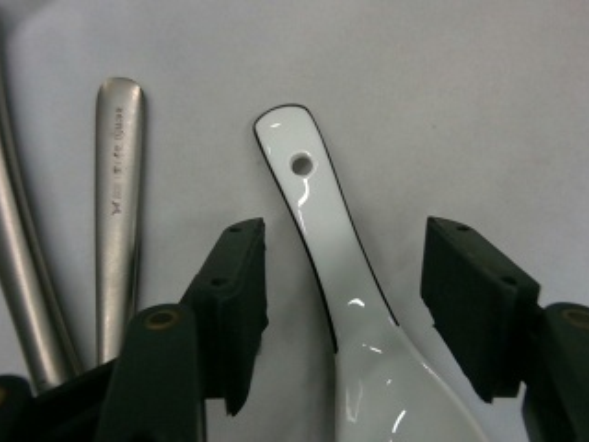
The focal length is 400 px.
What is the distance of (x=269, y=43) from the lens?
4.63 inches

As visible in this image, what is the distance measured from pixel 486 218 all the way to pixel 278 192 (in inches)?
2.56

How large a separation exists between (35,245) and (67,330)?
0.02 metres

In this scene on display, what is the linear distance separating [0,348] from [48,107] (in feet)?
0.22

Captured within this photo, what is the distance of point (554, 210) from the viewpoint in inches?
4.85

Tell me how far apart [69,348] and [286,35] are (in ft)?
0.35

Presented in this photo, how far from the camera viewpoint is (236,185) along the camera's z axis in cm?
11.5

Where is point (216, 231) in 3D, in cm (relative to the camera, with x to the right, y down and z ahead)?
(-2.2, 0.3, 11.5)

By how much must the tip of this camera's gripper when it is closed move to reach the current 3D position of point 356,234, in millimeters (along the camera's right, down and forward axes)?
(2, -3, 2)

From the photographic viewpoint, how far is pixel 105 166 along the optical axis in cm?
11.0

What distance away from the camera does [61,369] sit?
0.10m

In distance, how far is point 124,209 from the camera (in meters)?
0.11

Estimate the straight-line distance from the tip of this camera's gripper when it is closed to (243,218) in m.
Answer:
0.03

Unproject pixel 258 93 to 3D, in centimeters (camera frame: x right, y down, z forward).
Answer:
(-1.0, -3.7, 11.7)

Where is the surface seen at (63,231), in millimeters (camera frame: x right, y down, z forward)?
(-63, 3, 111)

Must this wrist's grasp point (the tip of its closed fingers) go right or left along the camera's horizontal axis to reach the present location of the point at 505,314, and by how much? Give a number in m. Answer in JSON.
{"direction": "right", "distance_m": 0.020}

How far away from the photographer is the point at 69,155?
0.11 m

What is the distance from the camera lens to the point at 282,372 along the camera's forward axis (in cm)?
11.5

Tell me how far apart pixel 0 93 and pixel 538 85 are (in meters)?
0.16

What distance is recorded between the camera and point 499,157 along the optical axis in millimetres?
122

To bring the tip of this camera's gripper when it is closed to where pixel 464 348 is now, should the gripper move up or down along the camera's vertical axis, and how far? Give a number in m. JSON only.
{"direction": "down", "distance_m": 0.019}

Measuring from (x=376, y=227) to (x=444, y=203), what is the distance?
0.02 meters
